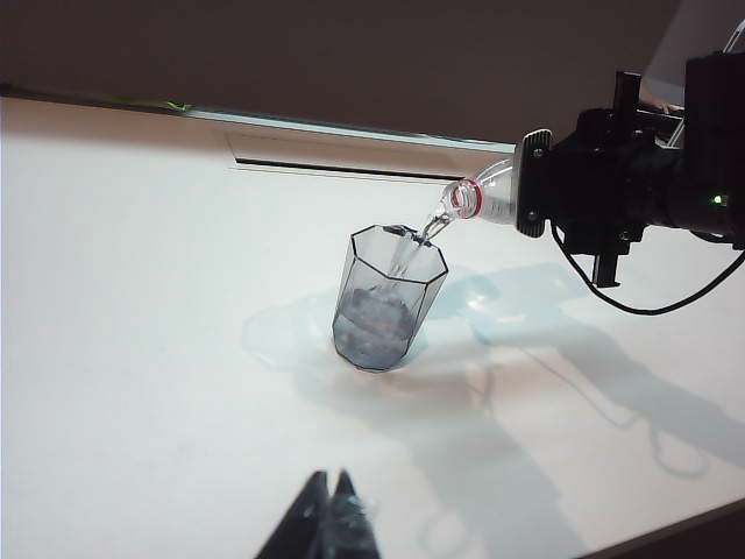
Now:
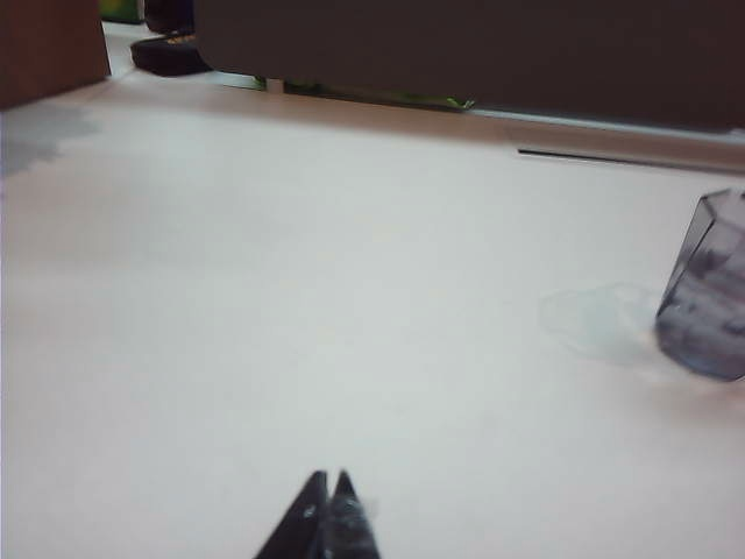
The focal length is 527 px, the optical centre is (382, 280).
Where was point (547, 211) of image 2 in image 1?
[258, 226]
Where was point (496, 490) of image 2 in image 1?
[189, 511]
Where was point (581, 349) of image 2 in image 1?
[274, 364]
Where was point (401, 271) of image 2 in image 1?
[105, 310]
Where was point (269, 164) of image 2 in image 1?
out of view
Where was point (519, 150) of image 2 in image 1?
[237, 160]
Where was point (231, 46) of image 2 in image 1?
out of view
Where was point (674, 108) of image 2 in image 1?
[372, 116]
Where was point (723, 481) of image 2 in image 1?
[369, 455]
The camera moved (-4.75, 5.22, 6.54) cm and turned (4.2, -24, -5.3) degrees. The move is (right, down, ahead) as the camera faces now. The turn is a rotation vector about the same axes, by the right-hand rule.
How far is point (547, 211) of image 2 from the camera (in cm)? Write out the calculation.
Match in image 1: (258, 226)
Lens distortion: small
Without the rotation = (258, 226) rotated by (-4.2, 24, 5.3) degrees = (486, 265)
Shift in x = 486 - 547 = -61 px
Pixels from centre = 486 - 382 = 104 px
Depth = (focal length * move right - pixels from centre * move ahead) / shift = (527 * (-4.75) - 104 * 6.54) / (-61) = (-2503.25 - 680.16) / (-61) = -3183.41 / (-61) = 52.2 cm
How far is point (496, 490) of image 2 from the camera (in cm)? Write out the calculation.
Match in image 1: (189, 511)
Lens distortion: small
Without the rotation = (189, 511) rotated by (-4.2, 24, 5.3) degrees = (394, 533)
Shift in x = 394 - 496 = -102 px
Pixels from centre = 394 - 382 = 12 px
Depth = (focal length * move right - pixels from centre * move ahead) / shift = (527 * (-4.75) - 12 * 6.54) / (-102) = (-2503.25 - 78.48) / (-102) = -2581.73 / (-102) = 25.3 cm
